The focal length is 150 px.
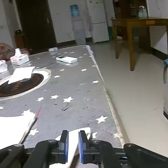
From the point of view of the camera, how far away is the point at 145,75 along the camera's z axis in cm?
213.4

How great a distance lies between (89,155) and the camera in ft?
0.288

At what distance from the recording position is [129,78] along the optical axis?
2133 millimetres

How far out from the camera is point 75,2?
4447 mm

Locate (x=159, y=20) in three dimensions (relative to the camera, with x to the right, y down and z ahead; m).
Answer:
(1.158, -0.985, 2.015)

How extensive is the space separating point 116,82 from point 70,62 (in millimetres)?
1393

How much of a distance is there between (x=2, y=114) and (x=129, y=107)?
1.307 m

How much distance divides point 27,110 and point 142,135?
1000mm

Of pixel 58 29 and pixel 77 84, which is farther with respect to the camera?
pixel 58 29

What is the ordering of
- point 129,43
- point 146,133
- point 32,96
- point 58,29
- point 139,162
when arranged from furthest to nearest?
point 58,29 > point 129,43 > point 146,133 > point 32,96 > point 139,162

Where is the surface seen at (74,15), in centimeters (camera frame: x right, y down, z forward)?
(-25.3, -218.8, 459.2)

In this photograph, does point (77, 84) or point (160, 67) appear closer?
point (77, 84)

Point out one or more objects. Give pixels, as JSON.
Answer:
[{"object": "garment", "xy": [72, 146]}]

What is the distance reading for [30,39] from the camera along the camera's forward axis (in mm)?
4747

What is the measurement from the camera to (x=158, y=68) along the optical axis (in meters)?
2.305

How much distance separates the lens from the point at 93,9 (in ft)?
13.826

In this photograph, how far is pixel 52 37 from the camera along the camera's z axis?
15.892ft

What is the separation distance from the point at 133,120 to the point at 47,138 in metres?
1.160
